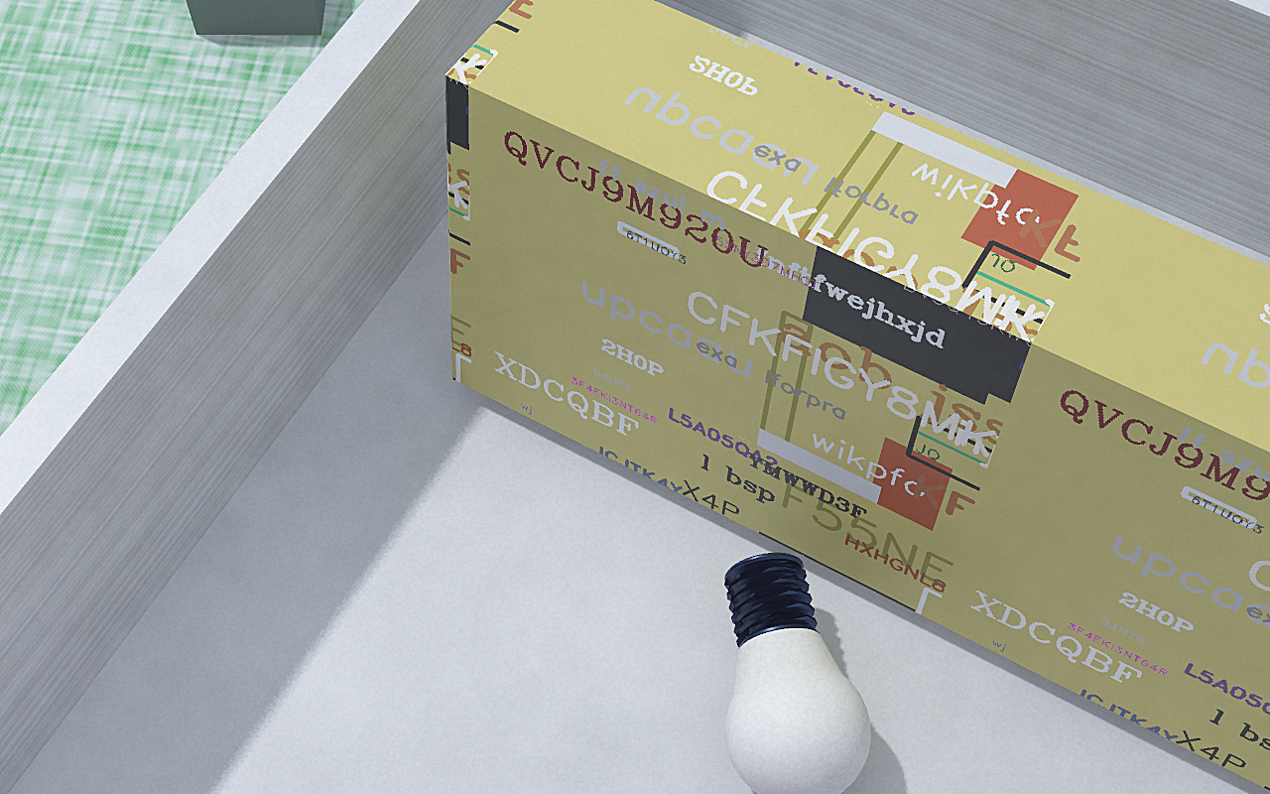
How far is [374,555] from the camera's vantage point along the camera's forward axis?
1.377 ft

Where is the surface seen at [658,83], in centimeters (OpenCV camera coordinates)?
(0.4, -5.8, 36.4)

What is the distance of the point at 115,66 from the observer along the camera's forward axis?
1.611 ft

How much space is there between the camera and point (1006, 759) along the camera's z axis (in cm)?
39.6

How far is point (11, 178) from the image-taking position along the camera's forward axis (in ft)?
1.556

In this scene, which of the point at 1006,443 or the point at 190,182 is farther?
the point at 190,182

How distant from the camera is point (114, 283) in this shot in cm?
45.9

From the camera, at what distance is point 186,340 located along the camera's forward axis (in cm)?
37.8

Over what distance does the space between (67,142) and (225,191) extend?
0.118m

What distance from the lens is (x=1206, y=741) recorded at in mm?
386

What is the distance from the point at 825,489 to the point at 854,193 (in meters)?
0.069

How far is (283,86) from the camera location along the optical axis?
0.487 meters

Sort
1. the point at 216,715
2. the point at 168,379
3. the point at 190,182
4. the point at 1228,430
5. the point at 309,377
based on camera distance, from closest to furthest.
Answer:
the point at 1228,430 < the point at 168,379 < the point at 216,715 < the point at 309,377 < the point at 190,182

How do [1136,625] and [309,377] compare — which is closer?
[1136,625]

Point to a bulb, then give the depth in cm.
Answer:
[789, 687], 37.5 cm

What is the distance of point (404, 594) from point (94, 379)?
0.288 ft

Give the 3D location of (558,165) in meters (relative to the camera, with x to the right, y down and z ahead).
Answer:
(-0.014, -0.043, 0.363)

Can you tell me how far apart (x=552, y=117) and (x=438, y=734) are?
0.423 feet
